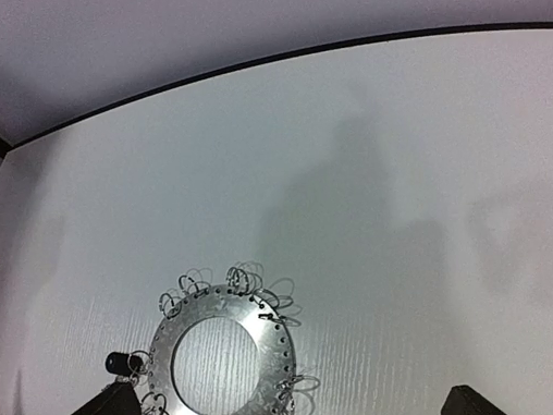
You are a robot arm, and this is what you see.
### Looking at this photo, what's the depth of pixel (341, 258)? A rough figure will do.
29 cm

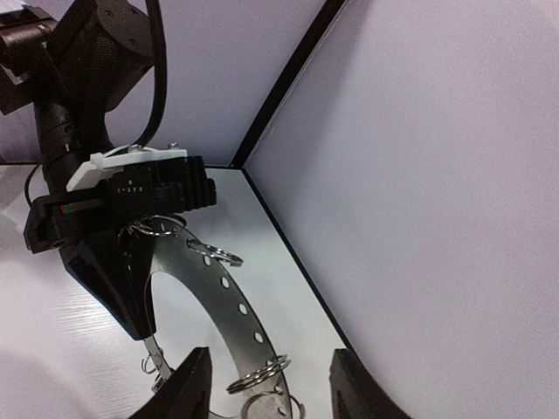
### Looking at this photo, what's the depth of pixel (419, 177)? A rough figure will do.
54 cm

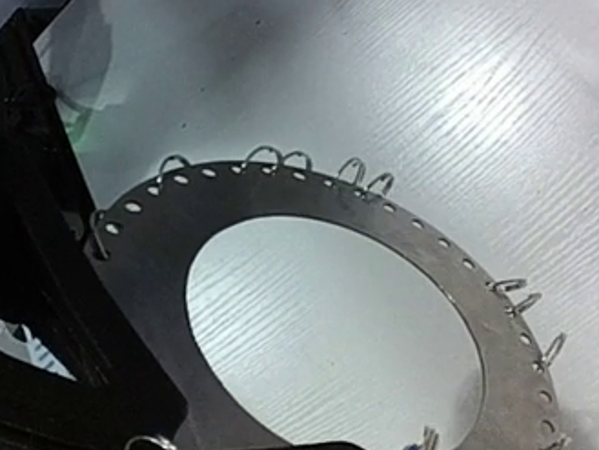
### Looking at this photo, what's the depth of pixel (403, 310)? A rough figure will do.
37 cm

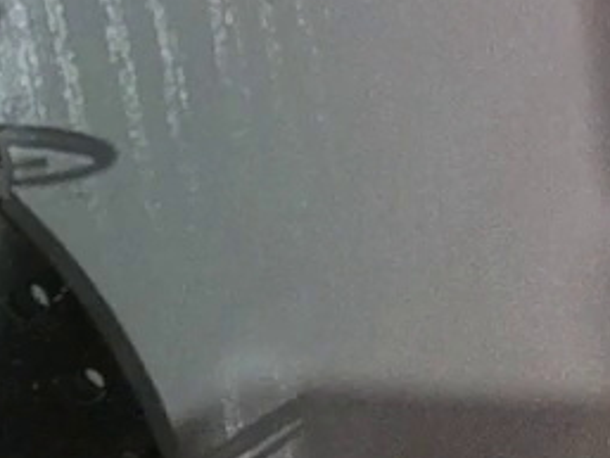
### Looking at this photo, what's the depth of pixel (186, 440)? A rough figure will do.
9 cm

